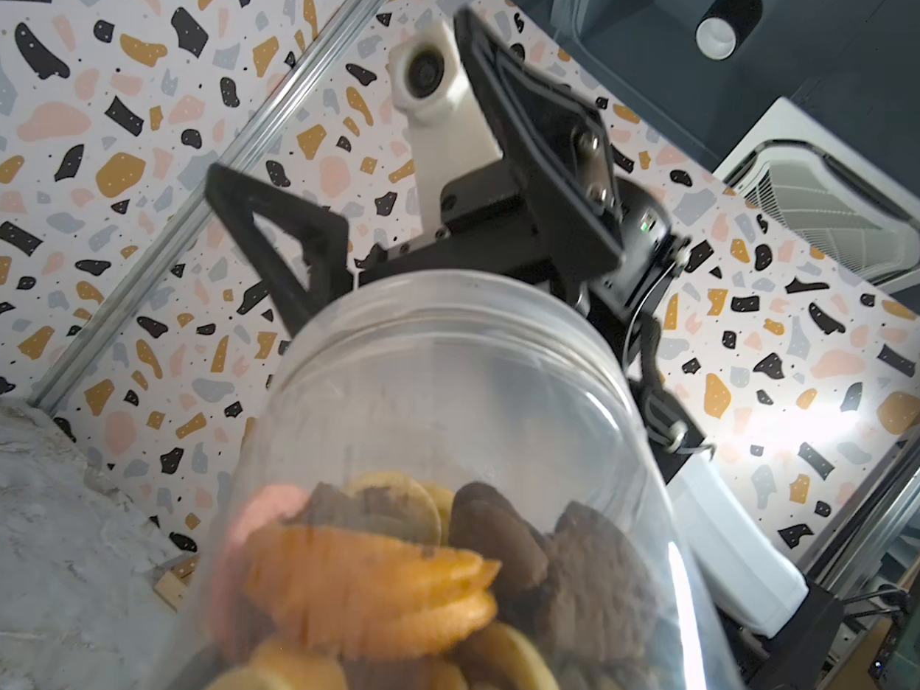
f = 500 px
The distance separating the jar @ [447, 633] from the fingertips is 4.7 centimeters.
